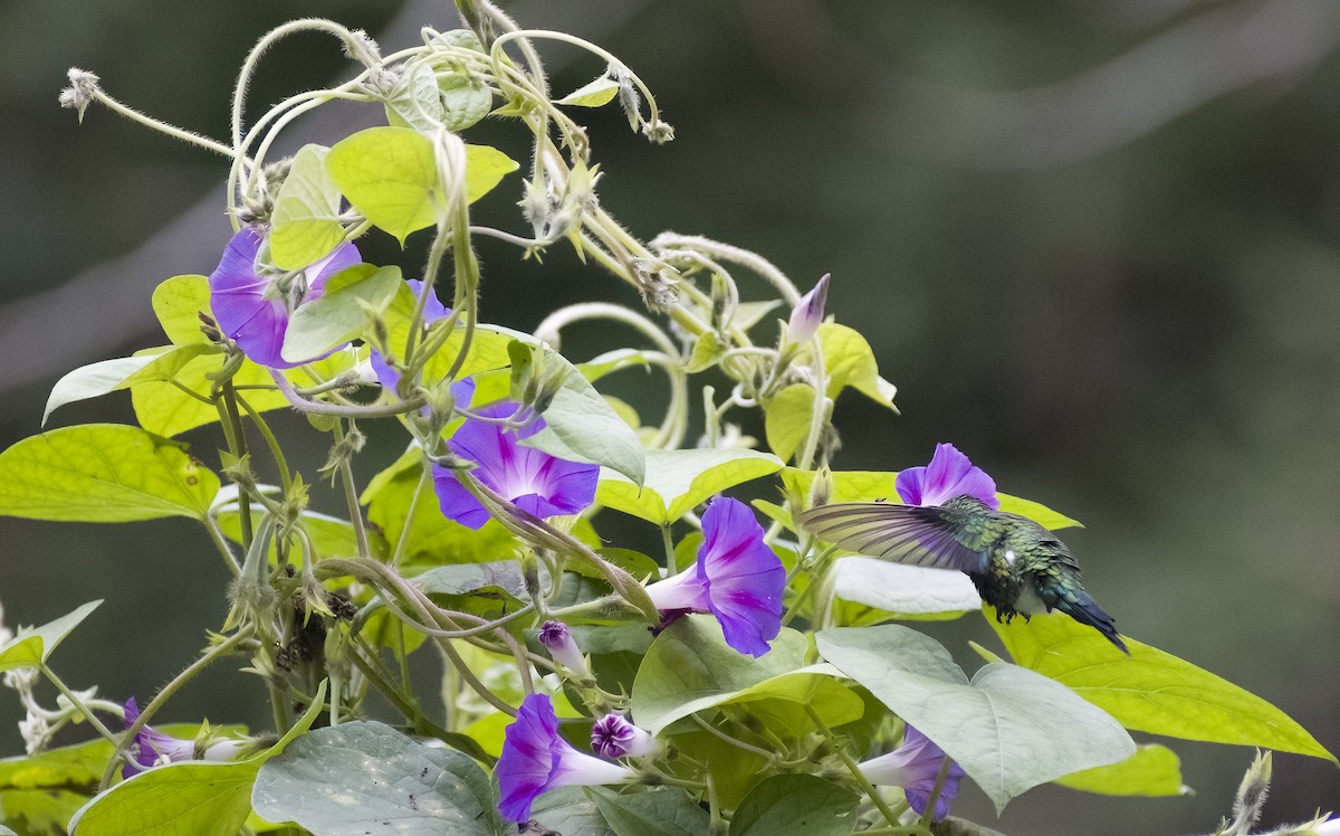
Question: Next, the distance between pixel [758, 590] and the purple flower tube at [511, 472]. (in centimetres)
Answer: It's about 7.2 centimetres.

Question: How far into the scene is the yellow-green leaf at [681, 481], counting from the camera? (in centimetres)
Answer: Around 48.9 centimetres.

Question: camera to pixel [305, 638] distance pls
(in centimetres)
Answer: Approximately 50.2 centimetres.

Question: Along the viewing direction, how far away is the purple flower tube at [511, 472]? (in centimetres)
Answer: 49.2 centimetres.

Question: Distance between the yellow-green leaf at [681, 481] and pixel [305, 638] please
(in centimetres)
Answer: They're about 10.8 centimetres apart.

